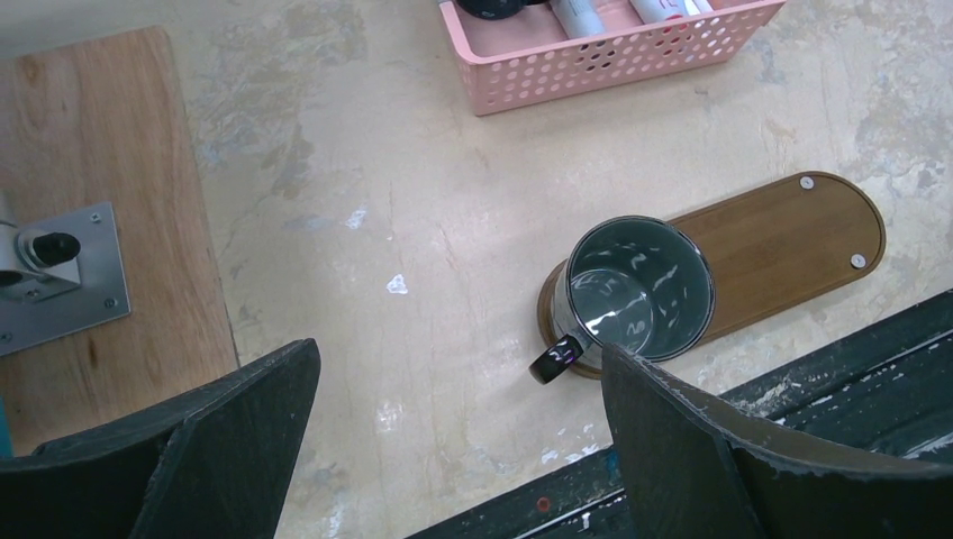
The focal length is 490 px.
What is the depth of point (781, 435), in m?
0.078
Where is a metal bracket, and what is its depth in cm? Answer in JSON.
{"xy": [54, 309], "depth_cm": 36.5}
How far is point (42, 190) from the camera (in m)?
0.396
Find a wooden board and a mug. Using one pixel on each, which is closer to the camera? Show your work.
Wooden board: pixel (779, 236), depth ≈ 39.7 cm
Mug: pixel (633, 294), depth ≈ 35.7 cm
Compare the depths: 35.7 < 39.7
Answer: mug
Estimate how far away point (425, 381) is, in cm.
37.8
